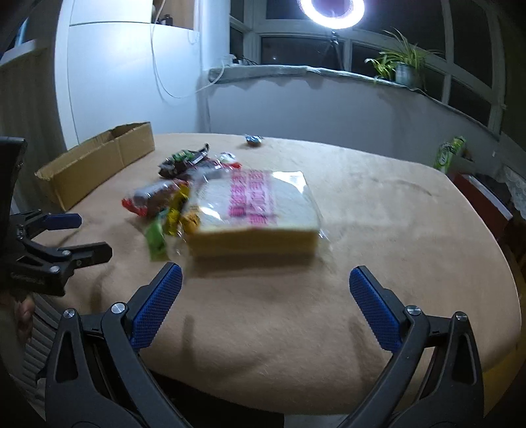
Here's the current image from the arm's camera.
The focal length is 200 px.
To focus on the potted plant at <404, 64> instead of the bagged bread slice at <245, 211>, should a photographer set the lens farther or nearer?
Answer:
farther
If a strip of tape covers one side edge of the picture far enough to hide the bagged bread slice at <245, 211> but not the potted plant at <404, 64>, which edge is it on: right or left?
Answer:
left
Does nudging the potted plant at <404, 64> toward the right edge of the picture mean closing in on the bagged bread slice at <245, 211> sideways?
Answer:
no
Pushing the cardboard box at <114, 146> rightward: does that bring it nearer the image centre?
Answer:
yes
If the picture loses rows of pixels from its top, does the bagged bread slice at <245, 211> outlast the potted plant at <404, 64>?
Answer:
yes
